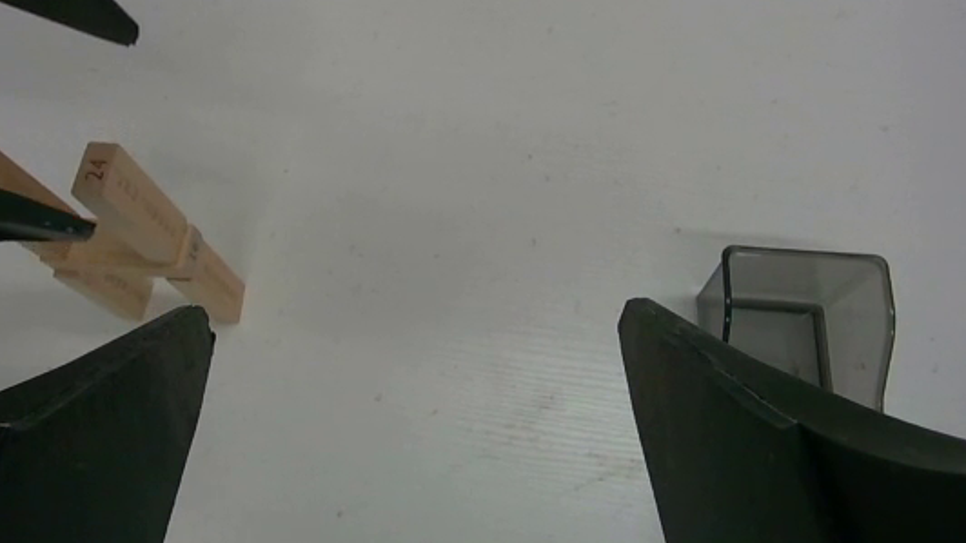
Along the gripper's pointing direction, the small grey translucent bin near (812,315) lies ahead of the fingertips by 13.8 centimetres.
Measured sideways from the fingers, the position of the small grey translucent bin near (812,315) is 21.8 centimetres right.
